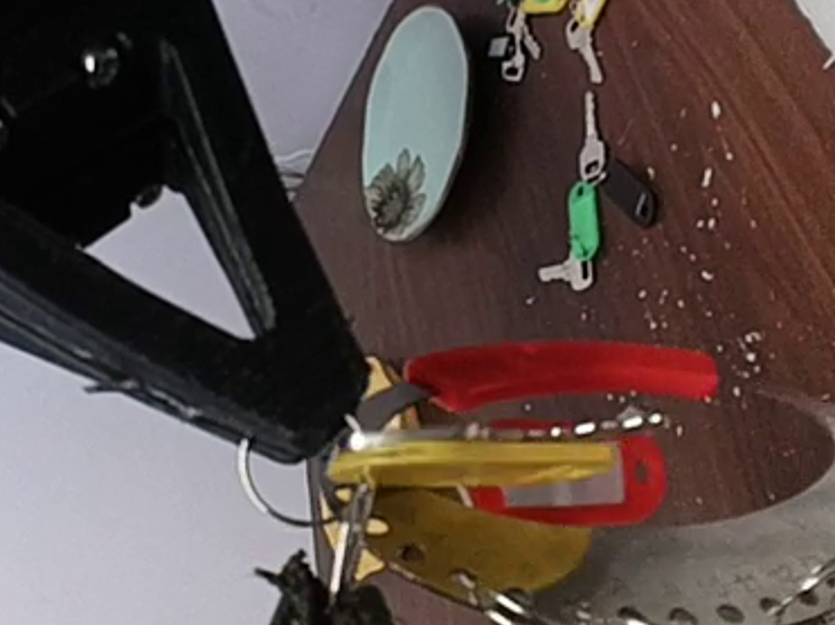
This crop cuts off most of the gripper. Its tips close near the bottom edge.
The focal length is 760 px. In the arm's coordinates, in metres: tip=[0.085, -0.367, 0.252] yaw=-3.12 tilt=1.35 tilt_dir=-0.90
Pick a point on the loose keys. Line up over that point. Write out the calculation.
Loose keys: at (579, 219)
Where the gripper would land: right of the image
Offset right in the image ≈ -0.204 m
Offset up in the image ≈ 0.195 m
Image right, in the arm's axes = (cos(yaw), sin(yaw)) = (cos(-3.12), sin(-3.12)) = (-1.000, -0.022)
Image up, in the arm's axes = (-sin(yaw), cos(yaw)) = (0.022, -1.000)
Move = offset right * image right + offset up * image up = -0.204 * (-1.000, -0.022) + 0.195 * (0.022, -1.000) = (0.208, -0.191) m
New position = tip + move = (0.085, -0.367) + (0.208, -0.191) = (0.293, -0.558) m
Distance to move = sqrt(0.208^2 + (-0.191)^2) = 0.282 m
Lined up before the move (within 0.02 m)? 0.282 >= 0.02, so no
